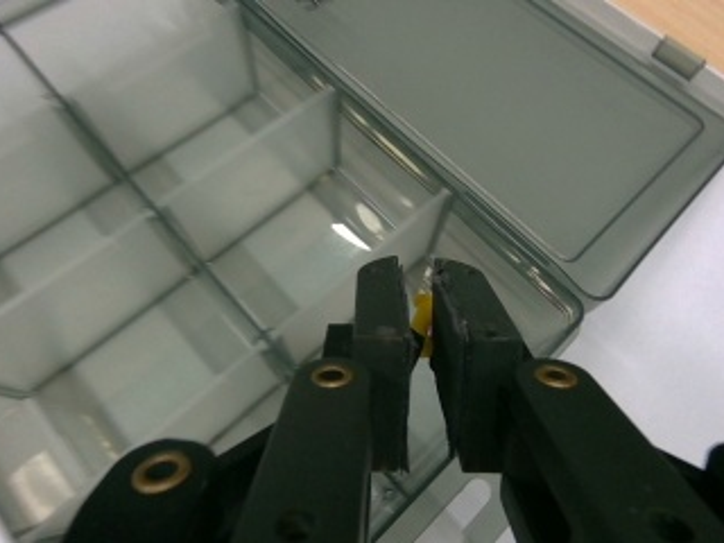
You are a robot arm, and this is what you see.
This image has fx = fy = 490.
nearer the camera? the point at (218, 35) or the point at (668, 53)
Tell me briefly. The point at (218, 35), by the look of it.
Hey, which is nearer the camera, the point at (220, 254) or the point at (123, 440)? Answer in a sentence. The closer one is the point at (123, 440).
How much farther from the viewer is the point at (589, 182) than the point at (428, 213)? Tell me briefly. About 4.6 centimeters further away.
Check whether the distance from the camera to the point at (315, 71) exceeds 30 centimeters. No.
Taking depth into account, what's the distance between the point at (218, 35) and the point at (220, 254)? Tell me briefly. About 7.3 centimeters.
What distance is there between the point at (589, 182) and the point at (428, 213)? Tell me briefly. About 8.2 centimeters apart.
